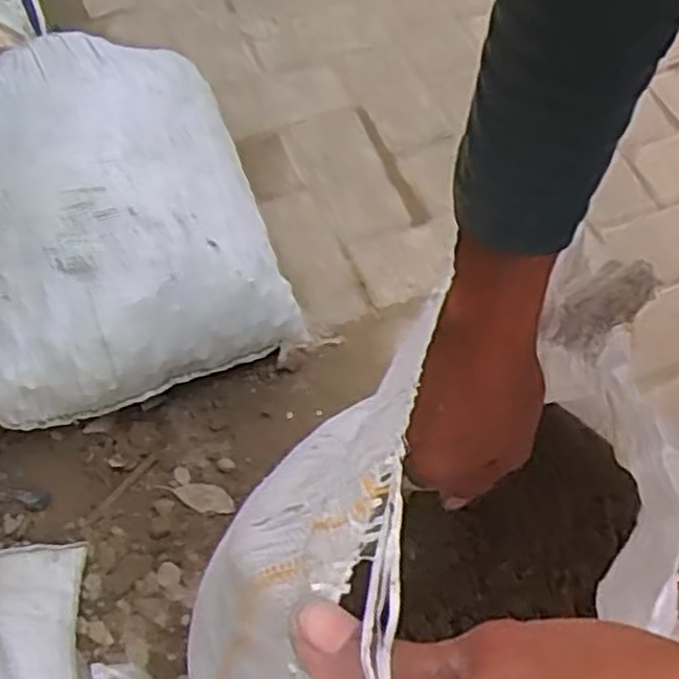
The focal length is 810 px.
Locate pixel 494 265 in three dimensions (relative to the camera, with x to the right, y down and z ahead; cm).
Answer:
(7.5, -3.6, 39.8)

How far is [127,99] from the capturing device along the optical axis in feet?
3.023

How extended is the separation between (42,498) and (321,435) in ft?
1.282

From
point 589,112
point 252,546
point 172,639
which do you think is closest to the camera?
point 589,112

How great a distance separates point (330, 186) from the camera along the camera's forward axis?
1.063 m

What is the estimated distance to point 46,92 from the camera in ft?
2.921

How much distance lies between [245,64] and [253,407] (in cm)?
51.4

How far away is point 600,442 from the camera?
569 millimetres

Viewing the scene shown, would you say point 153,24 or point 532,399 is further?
point 153,24

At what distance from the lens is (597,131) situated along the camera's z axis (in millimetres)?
367

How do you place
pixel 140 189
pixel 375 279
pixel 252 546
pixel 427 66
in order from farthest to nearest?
pixel 427 66, pixel 375 279, pixel 140 189, pixel 252 546

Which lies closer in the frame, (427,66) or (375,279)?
(375,279)

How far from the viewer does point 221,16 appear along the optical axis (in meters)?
1.181

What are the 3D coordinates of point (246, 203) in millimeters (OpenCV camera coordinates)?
(-105, -153, 914)

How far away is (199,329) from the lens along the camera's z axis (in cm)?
85.4

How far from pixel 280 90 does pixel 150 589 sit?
684mm

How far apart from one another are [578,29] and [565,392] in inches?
11.66

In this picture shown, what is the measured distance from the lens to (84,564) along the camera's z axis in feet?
2.555

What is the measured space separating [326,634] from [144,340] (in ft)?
2.091

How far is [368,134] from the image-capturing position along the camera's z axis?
3.578 feet

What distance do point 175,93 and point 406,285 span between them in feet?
1.165

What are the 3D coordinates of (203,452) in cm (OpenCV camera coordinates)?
(-15.0, 12.5, 89.0)
